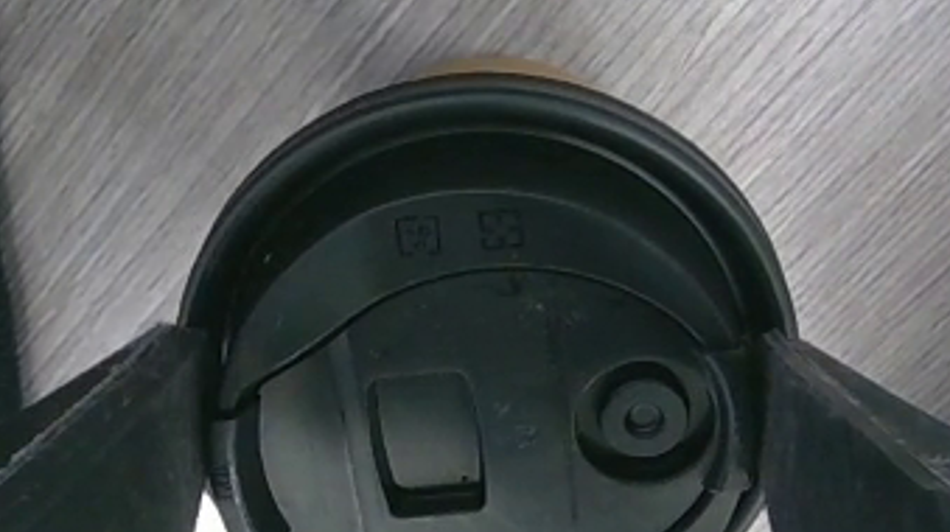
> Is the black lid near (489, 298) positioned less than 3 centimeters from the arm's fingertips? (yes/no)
yes
